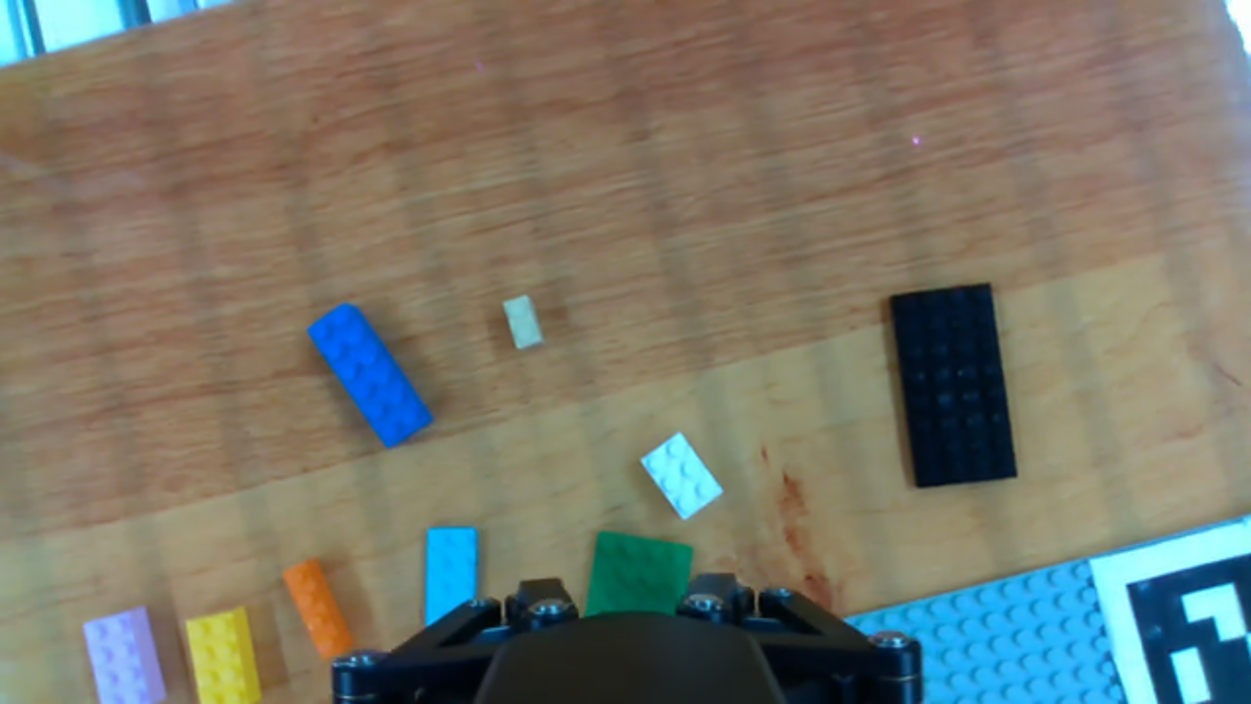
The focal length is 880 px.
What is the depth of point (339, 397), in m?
0.297
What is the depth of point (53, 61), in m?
0.305
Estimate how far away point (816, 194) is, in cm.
29.2
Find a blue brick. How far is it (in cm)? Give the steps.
Pixel: (345, 339)
Endpoints: (328, 313), (412, 435)
Apparent size = √((412 − 328)² + (435 − 313)²) = 148 px
True size ≈ 4.8 cm
Depth = focal length × true size / apparent size = 880 × 4.8 / 148 = 28.5 cm
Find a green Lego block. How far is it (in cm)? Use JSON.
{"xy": [640, 573], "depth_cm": 28.8}
